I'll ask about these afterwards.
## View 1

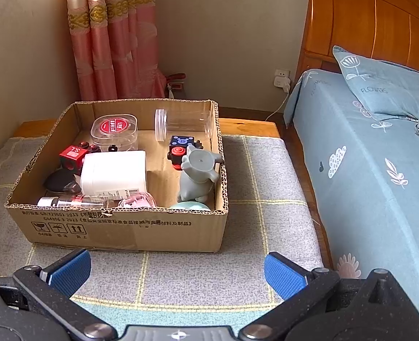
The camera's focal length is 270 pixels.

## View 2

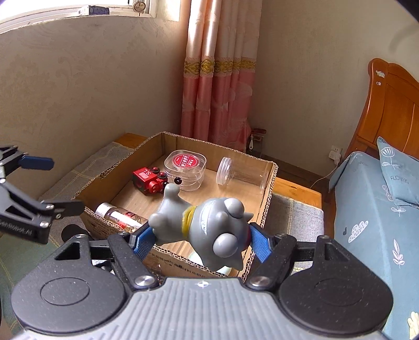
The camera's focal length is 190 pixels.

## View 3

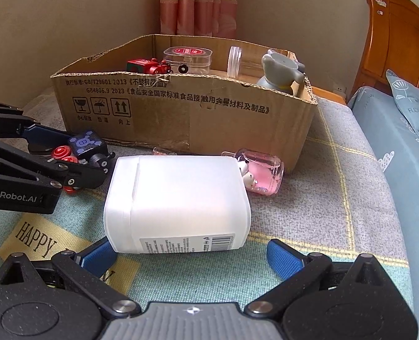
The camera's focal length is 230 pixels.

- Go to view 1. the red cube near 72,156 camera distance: 13.7 inches
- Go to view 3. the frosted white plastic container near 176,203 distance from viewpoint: 4.9 inches
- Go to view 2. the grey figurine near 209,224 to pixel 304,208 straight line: 13.0 inches
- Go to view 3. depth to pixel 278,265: 4.6 inches
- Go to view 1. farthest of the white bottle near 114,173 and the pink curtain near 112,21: the pink curtain
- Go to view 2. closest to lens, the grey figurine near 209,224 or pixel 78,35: the grey figurine near 209,224
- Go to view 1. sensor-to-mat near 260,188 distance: 16.0 inches
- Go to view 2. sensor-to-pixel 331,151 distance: 45.2 inches
